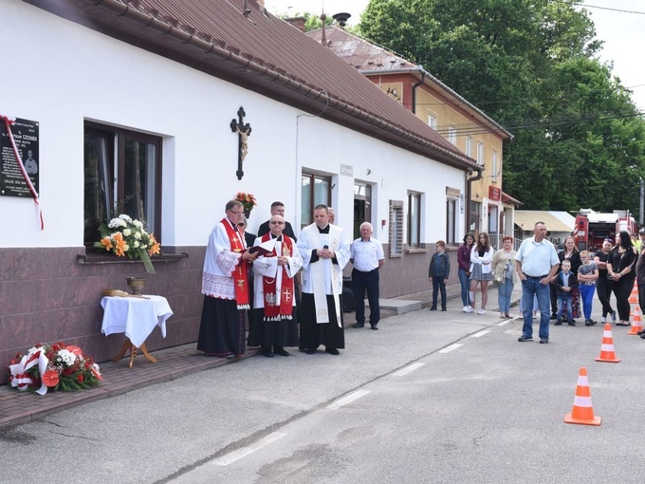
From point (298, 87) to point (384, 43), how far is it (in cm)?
2769

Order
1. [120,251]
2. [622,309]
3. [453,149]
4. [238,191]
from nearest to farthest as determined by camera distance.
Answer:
[120,251]
[238,191]
[622,309]
[453,149]

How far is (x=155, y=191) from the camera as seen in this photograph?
9.94 meters

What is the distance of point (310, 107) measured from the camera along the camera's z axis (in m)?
13.8

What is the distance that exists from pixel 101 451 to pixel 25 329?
8.16 feet

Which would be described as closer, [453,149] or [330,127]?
[330,127]

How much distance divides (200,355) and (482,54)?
31.3 metres

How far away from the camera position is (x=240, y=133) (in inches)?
448

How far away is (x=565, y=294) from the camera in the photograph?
1417 centimetres

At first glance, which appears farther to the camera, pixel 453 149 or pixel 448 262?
pixel 453 149

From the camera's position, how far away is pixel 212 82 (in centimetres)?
1079

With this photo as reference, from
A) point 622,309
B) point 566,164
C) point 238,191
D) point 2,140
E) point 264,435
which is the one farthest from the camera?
point 566,164

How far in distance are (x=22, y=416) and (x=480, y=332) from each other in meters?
8.39

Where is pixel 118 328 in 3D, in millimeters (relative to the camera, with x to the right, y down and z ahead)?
(-2242, 952, 8241)

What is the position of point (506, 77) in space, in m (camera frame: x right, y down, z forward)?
(9.40, -8.39, 38.32)

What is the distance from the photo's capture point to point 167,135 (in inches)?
386

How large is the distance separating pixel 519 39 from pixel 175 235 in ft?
118

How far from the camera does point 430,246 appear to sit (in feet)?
71.5

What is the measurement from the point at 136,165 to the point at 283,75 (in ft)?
10.6

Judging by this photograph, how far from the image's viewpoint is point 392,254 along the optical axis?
18.6 metres

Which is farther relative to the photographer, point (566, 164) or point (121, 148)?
point (566, 164)

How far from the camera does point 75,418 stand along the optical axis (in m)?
6.29

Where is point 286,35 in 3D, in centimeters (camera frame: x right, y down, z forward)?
(-86, -496, 1808)
